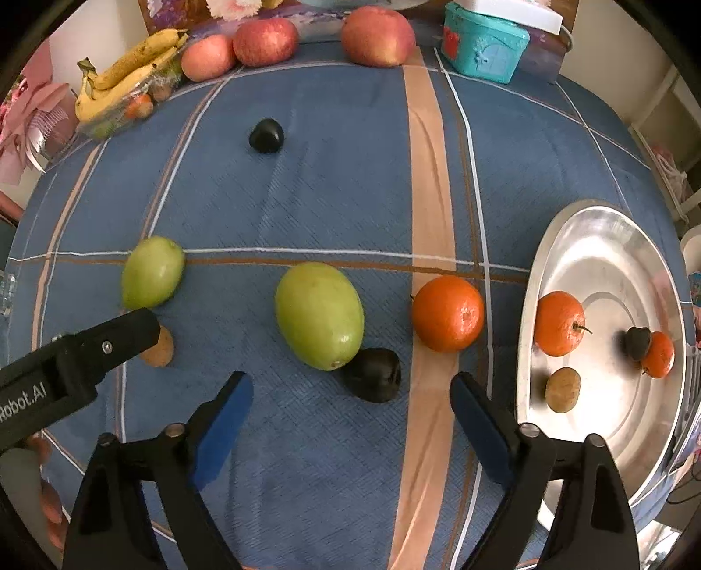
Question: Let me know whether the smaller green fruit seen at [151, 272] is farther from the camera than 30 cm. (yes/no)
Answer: no

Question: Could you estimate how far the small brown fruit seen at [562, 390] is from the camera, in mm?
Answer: approximately 108 mm

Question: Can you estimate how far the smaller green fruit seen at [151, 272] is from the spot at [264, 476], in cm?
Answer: approximately 13.2 cm

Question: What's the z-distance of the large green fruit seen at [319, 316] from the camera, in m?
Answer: approximately 0.109 m

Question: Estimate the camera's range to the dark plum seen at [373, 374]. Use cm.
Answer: approximately 11.5 cm

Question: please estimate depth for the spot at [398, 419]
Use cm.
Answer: approximately 12.8 cm

